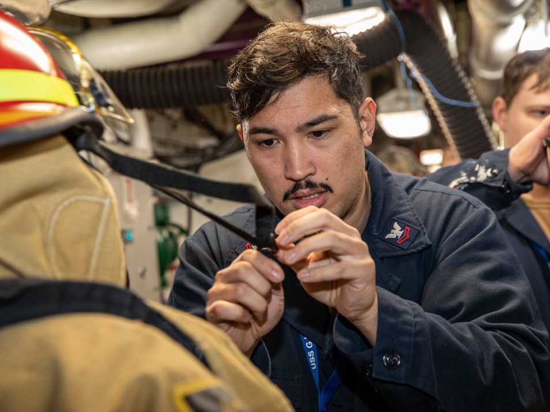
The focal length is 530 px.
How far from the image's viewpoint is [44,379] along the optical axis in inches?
20.4

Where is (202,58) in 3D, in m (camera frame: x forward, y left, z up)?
(4.23, 0.58, 1.19)

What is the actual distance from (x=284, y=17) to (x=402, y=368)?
2.48 meters

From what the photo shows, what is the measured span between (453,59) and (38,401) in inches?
146

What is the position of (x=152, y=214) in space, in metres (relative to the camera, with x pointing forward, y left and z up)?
(4.24, 0.98, -0.07)

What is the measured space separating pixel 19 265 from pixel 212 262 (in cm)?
104

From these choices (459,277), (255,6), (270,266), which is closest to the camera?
(270,266)

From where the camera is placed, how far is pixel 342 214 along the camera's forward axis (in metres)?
1.55

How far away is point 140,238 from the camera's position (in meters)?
3.95

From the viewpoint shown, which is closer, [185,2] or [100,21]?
[185,2]

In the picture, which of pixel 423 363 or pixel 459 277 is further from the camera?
pixel 459 277

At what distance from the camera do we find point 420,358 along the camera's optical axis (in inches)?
45.6

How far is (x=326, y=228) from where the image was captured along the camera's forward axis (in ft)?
3.54

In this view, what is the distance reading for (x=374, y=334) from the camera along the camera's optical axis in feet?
3.83

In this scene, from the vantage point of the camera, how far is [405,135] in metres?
5.67

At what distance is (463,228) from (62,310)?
1203 millimetres

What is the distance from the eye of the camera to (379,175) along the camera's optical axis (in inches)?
68.2

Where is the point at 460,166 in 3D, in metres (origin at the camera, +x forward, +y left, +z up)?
(2.29, -0.81, 0.17)

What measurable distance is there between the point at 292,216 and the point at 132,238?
9.58 feet

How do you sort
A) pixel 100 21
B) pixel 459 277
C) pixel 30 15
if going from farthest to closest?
pixel 100 21 → pixel 30 15 → pixel 459 277

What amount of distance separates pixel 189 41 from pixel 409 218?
91.2 inches

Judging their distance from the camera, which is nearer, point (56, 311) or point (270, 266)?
point (56, 311)

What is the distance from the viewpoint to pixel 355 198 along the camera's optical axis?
1582 mm
